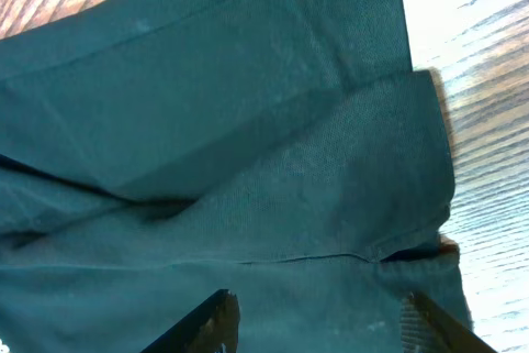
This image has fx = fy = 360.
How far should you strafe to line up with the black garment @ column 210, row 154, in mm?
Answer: left 63 millimetres
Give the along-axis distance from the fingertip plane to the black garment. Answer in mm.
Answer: 120 millimetres
